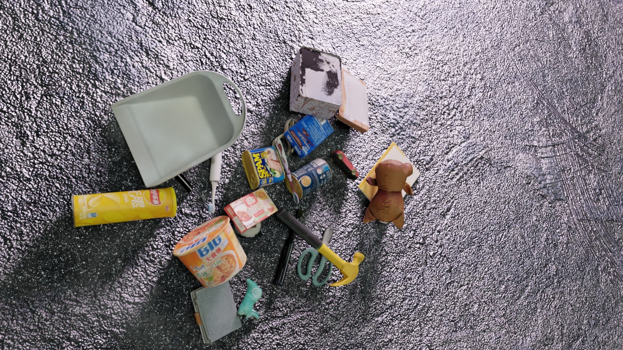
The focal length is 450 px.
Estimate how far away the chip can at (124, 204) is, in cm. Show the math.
Opposite edges: (72, 211), (176, 202)
Physical size across the line of sight ≈ 23.3 cm
Size in pixels = √((176 - 72)² + (211 - 202)²) = 104 px
Distance from the camera = focal length · physical size / size in pixels = 450 · 23.3 / 104 = 100.8 cm
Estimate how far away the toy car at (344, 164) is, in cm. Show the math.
Opposite edges: (333, 150), (355, 179)
Physical size across the line of sight ≈ 10.5 cm
Size in pixels = √((355 - 333)² + (179 - 150)²) = 36 px
Distance from the camera = focal length · physical size / size in pixels = 450 · 10.5 / 36 = 131.2 cm
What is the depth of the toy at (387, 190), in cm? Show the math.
Opposite edges: (397, 160), (397, 228)
Physical size across the line of sight ≈ 20.1 cm
Size in pixels = 228 - 160 = 68 px
Distance from the camera = focal length · physical size / size in pixels = 450 · 20.1 / 68 = 133.0 cm
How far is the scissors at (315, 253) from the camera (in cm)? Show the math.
Opposite edges: (324, 231), (325, 283)
Physical size across the line of sight ≈ 14.6 cm
Size in pixels = √((325 - 324)² + (283 - 231)²) = 52 px
Distance from the camera = focal length · physical size / size in pixels = 450 · 14.6 / 52 = 126.3 cm
